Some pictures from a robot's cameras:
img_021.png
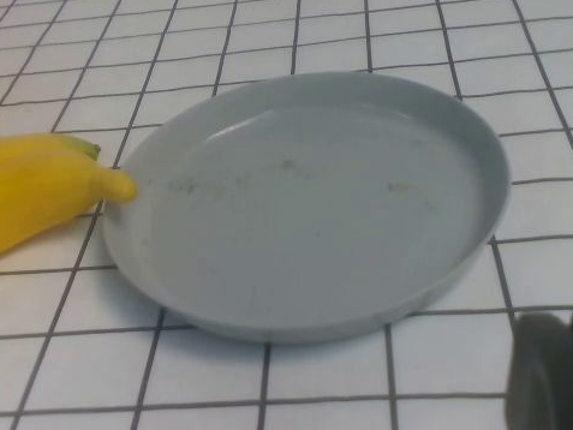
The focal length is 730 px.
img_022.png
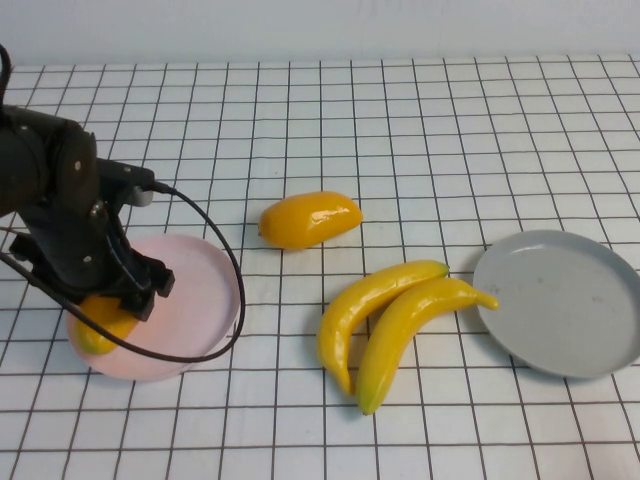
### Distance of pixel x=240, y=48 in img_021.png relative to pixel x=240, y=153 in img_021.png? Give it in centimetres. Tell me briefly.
Close to 13.2 centimetres.

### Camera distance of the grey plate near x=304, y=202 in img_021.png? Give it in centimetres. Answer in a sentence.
It's roughly 35.8 centimetres from the lens.

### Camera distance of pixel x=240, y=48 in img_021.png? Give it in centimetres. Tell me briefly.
Somewhere near 50.2 centimetres.

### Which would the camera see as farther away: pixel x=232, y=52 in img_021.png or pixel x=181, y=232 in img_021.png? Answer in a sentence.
It would be pixel x=232, y=52 in img_021.png.

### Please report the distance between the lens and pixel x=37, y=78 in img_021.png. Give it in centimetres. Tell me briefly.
51.2 centimetres or so.

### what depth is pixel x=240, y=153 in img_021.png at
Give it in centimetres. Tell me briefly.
Close to 39.7 centimetres.

